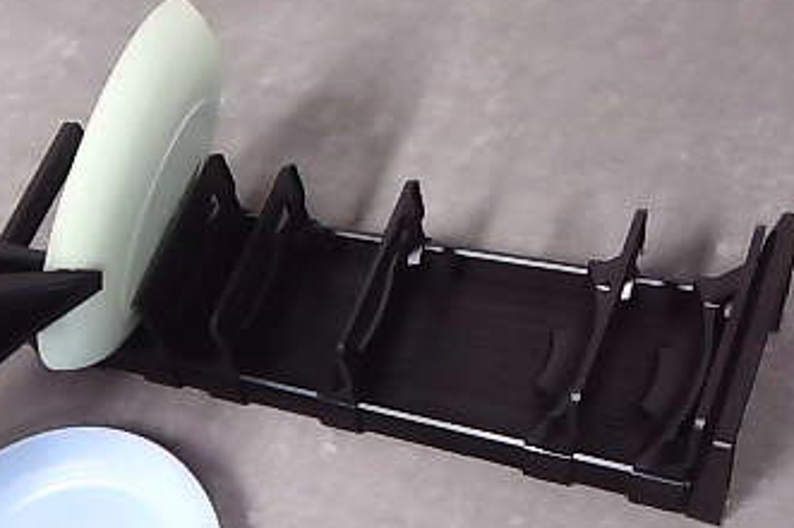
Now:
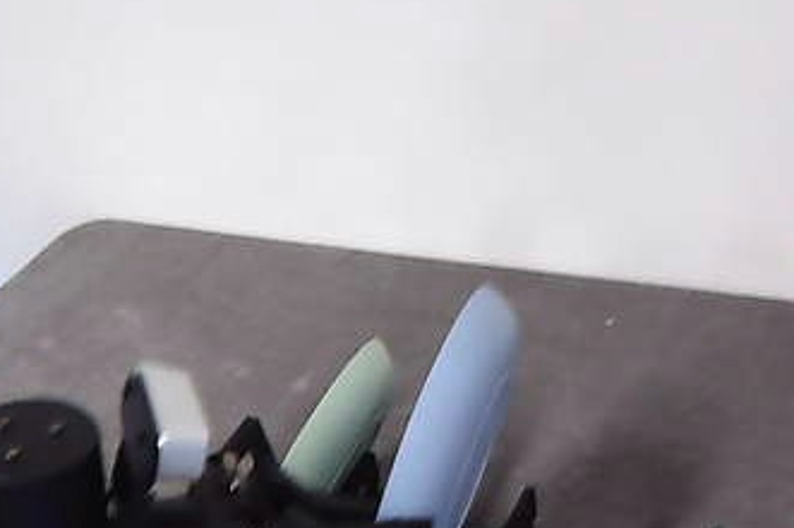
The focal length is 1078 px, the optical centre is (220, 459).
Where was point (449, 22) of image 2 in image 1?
out of view
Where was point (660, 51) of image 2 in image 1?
out of view
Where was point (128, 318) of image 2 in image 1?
out of view
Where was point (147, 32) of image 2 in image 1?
out of view
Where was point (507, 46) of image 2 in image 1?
out of view
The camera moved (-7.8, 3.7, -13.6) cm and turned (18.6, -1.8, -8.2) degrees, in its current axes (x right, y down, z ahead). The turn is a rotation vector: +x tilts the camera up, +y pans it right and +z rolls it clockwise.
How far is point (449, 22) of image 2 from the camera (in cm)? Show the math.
In image 1: out of view, so can't triangulate
Depth by eye ≈ 85.2 cm
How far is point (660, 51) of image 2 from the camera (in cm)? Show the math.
In image 1: out of view, so can't triangulate
Depth by eye ≈ 77.8 cm
